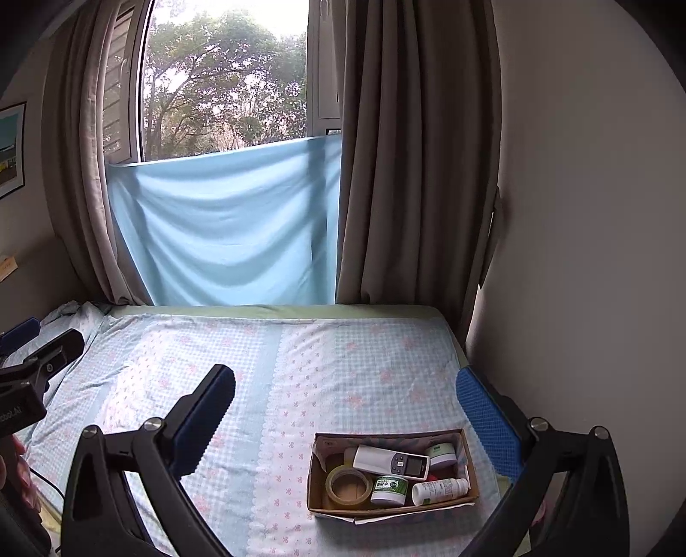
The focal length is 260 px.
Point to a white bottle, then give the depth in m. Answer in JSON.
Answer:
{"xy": [440, 491], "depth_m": 0.359}

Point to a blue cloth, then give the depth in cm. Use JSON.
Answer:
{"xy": [223, 227], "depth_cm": 106.5}

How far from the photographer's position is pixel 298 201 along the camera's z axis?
1.03 m

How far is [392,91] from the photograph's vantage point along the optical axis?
629 millimetres

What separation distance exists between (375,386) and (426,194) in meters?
0.65

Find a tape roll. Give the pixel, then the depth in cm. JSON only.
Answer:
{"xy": [348, 485], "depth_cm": 45.5}

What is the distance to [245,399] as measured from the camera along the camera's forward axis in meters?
0.65

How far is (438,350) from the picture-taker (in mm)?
790

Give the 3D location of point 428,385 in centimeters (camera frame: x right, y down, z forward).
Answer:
(24.0, 26.3, 68.1)

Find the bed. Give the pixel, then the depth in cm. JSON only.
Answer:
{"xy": [300, 377], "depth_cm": 72.4}

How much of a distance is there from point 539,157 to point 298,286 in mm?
1110

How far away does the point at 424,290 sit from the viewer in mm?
1040

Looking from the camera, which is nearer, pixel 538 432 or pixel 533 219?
pixel 538 432

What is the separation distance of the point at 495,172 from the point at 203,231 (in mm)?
1210

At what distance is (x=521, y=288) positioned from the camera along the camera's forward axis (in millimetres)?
697

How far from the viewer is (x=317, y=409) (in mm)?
631

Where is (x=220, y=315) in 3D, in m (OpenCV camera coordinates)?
(-0.479, 0.091, 0.944)

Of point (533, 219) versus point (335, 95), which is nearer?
point (533, 219)

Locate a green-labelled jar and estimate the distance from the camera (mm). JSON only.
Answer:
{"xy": [389, 489], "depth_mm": 393}

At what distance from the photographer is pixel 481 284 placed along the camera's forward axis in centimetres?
91.8

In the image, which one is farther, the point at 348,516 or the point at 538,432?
the point at 348,516

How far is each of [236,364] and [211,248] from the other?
627 mm
